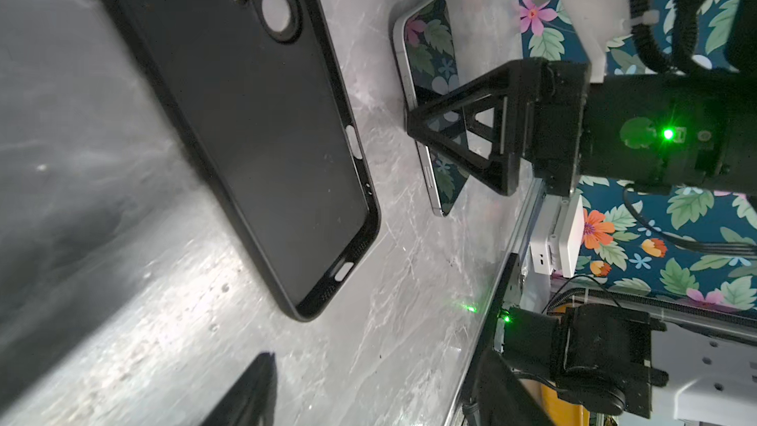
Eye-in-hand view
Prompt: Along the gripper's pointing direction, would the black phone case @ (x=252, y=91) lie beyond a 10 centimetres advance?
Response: no

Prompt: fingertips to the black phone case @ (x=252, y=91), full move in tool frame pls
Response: left: 5.0 centimetres, up: 5.4 centimetres and forward: 7.6 centimetres

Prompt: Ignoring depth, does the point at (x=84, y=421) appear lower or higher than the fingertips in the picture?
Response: lower

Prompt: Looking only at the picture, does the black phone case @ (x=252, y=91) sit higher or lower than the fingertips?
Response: higher

